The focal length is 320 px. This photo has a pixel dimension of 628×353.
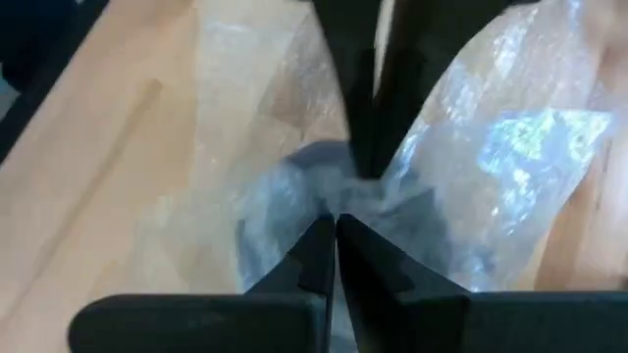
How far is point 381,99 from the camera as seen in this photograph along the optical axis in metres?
0.094

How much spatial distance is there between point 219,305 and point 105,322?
13mm

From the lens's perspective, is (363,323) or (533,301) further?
(363,323)

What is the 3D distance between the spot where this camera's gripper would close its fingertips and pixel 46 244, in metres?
0.191

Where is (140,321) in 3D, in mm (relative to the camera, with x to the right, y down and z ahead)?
(-19, 16, 35)

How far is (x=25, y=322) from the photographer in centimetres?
18.6

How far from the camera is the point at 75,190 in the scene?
7.61 inches

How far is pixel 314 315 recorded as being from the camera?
3.5cm

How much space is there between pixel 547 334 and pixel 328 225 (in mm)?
62

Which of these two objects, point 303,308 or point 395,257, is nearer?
point 303,308

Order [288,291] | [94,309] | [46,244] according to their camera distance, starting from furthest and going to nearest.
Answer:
[46,244] > [288,291] > [94,309]

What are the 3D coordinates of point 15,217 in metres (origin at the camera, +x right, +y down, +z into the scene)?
(-0.184, 0.024, 0.193)

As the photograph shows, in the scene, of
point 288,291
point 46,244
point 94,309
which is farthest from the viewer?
point 46,244

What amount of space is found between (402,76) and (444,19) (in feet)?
0.053

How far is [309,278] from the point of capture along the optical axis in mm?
62

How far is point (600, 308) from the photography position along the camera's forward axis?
0.117 ft

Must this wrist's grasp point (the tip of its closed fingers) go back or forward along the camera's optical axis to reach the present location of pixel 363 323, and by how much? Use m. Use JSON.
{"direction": "back", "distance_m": 0.034}

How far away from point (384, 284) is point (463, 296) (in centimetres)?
2.6

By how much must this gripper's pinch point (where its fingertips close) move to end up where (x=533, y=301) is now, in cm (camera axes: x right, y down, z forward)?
(1.4, -0.5, -7.4)

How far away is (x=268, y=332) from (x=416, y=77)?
73 millimetres

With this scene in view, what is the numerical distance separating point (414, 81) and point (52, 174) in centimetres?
22.0

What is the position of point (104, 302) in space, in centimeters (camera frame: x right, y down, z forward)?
(-2.3, 1.3, 3.4)

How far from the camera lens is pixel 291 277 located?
63mm

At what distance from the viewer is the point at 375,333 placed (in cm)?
6.7

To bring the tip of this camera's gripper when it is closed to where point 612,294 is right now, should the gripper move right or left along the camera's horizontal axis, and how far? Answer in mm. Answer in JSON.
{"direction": "right", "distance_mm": 24}

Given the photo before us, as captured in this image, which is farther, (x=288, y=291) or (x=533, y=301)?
(x=288, y=291)

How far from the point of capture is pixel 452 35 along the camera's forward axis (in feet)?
0.254
